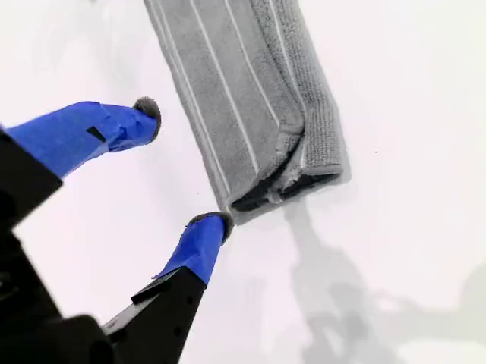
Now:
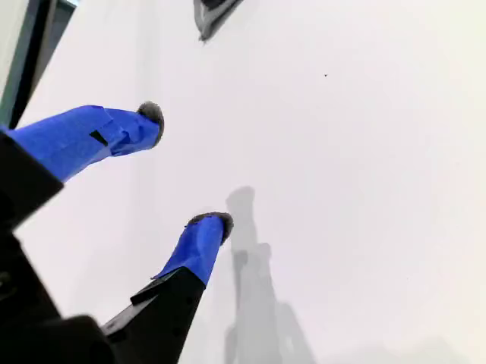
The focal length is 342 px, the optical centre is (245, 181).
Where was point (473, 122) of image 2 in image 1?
out of view
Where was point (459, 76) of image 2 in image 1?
out of view
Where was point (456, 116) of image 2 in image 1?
out of view
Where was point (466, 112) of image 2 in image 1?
out of view
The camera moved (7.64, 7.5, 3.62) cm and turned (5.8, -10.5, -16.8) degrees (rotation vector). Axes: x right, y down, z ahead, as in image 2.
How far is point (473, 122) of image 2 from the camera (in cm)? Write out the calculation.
Match in image 1: out of view, so can't triangulate
Estimated depth ≈ 10.0 cm
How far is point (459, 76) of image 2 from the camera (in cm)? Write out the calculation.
Match in image 1: out of view, so can't triangulate
Estimated depth ≈ 10.5 cm
